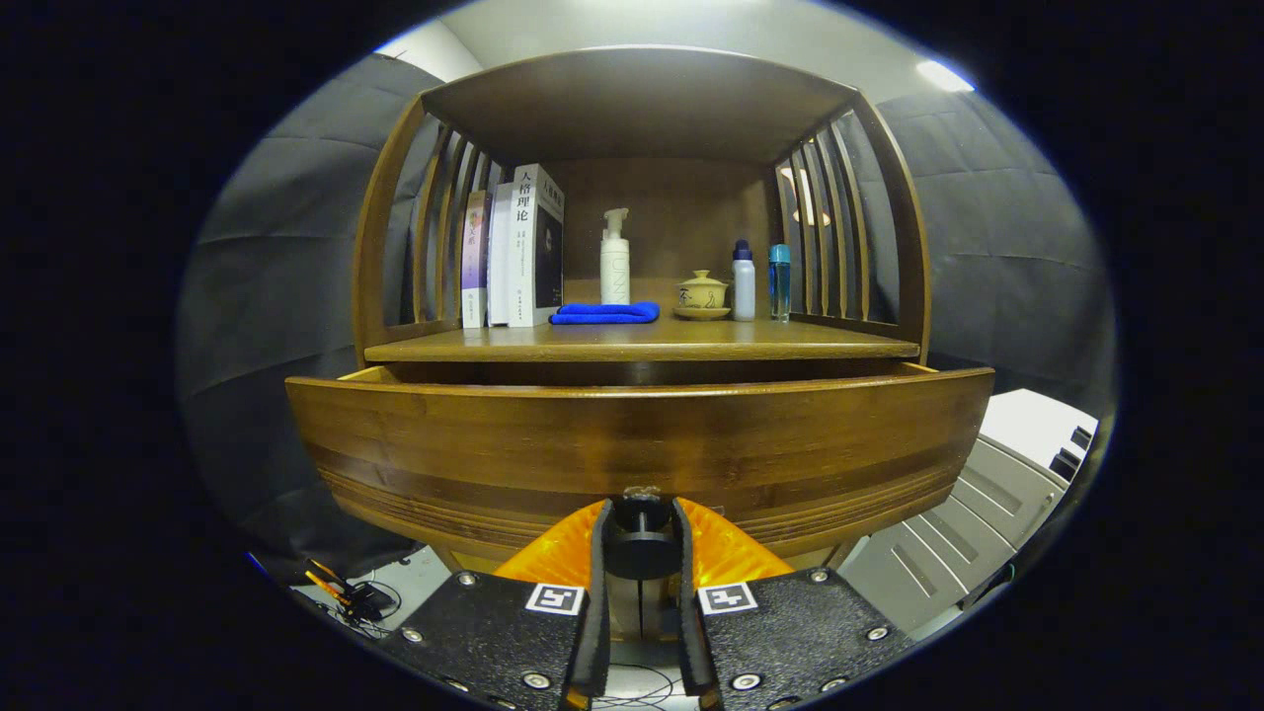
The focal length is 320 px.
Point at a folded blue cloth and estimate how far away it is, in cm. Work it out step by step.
Location: (606, 314)
Endpoints: (554, 314), (658, 312)
Span in pixels = sqrt((658 - 554)**2 + (314 - 312)**2) = 104 px
Physical span ~ 14.3 cm
Depth = focal length * physical span / span in pixels = 320 * 14.3 / 104 = 44.0 cm
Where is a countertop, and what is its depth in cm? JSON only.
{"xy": [643, 344], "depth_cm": 22.7}
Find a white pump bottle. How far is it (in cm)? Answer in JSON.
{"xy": [613, 258], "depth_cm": 44.8}
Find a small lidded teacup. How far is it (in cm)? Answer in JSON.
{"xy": [701, 294], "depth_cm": 44.7}
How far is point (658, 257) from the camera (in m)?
0.541
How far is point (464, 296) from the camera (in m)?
0.408
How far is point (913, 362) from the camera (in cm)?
21.4
